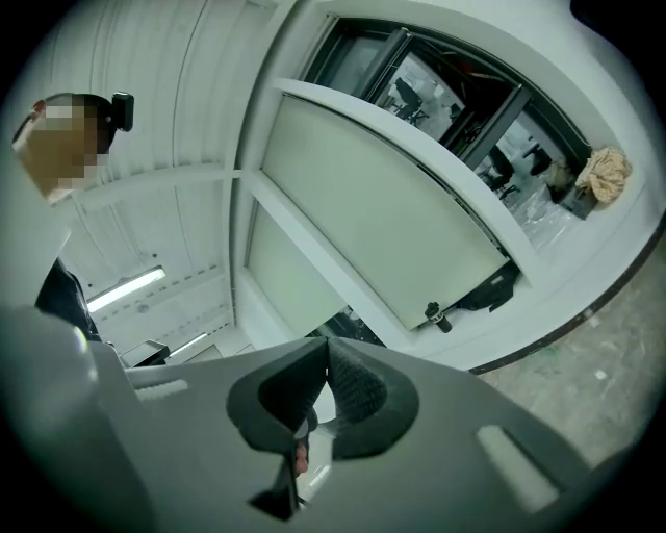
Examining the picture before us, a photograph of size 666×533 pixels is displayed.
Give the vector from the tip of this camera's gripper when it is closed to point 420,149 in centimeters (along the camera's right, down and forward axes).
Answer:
(36.8, -51.2, 40.1)

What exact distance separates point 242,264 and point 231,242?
0.486 meters

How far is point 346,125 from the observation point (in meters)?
0.770

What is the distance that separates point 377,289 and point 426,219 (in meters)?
0.548

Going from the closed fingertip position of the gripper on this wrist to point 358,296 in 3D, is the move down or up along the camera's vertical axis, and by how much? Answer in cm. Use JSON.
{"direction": "down", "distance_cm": 17.9}

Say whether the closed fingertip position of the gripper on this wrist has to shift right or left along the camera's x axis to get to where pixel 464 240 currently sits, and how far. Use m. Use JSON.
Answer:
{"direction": "right", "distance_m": 0.674}

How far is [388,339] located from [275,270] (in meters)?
1.476

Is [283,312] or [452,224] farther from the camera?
[283,312]

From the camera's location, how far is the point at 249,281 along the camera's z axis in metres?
2.347

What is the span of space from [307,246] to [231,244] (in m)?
1.611

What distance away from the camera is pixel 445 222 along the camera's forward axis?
2.214 feet

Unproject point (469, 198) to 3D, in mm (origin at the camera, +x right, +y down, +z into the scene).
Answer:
(538, -248, 471)

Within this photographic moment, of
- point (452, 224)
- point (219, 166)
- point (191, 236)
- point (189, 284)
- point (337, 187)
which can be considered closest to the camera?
point (452, 224)

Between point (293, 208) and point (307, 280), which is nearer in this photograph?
point (293, 208)

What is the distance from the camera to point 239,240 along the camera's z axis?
1.965 meters

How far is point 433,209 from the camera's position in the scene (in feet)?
2.275

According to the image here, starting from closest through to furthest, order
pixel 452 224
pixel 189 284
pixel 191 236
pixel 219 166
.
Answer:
pixel 452 224
pixel 219 166
pixel 191 236
pixel 189 284

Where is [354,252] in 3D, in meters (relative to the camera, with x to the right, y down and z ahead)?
(0.148, -0.063, 1.053)

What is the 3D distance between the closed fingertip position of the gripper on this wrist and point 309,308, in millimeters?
1665

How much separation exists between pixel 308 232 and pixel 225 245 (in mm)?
1560

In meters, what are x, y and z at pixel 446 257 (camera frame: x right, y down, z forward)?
(0.600, -0.021, 0.714)

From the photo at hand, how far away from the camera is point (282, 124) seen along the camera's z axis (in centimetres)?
101.9

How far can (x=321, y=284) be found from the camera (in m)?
1.423

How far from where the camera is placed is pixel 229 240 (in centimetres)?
204.6

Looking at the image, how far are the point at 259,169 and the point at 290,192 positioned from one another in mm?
533

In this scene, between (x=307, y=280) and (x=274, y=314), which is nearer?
(x=307, y=280)

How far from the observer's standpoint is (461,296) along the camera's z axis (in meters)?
0.705
